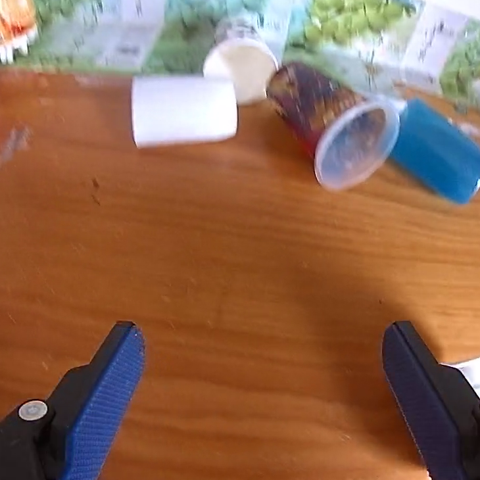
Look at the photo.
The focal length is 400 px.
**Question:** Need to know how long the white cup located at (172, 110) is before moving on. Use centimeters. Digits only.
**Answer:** 9.1

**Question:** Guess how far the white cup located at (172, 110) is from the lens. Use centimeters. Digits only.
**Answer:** 33.0

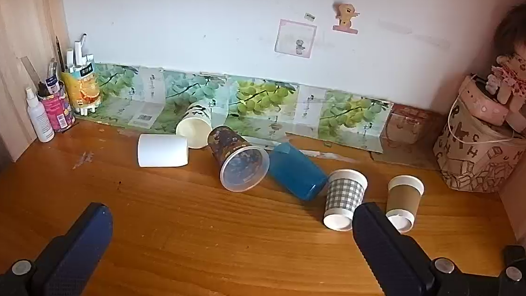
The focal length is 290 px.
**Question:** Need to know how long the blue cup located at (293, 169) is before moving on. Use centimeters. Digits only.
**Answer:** 11.0

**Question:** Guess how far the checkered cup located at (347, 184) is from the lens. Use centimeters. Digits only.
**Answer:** 43.7

